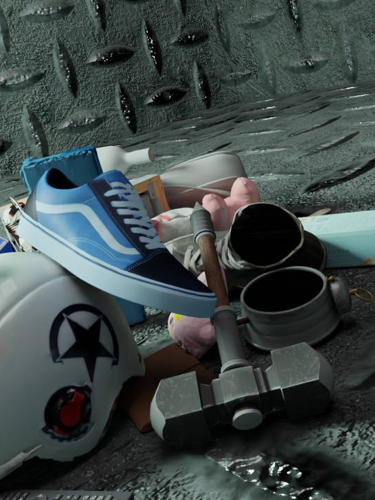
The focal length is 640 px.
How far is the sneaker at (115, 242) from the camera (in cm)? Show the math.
Edges: (36, 183), (215, 305)
Physical span parallel to the image plane ≈ 20.2 cm
Span in pixels = √((215 - 36)² + (305 - 183)²) = 217 px
Depth = focal length × physical span / span in pixels = 640 × 20.2 / 217 = 59.6 cm
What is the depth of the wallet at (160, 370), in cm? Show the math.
Edges: (122, 409), (190, 354)
Physical span parallel to the image plane ≈ 8.5 cm
Span in pixels = √((190 - 122)² + (409 - 354)²) = 87 px
Depth = focal length × physical span / span in pixels = 640 × 8.5 / 87 = 62.5 cm
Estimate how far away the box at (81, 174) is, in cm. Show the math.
Edges: (78, 148), (131, 325)
Physical span parallel to the image plane ≈ 22.3 cm
Span in pixels = √((131 - 78)² + (325 - 148)²) = 185 px
Depth = focal length × physical span / span in pixels = 640 × 22.3 / 185 = 77.1 cm
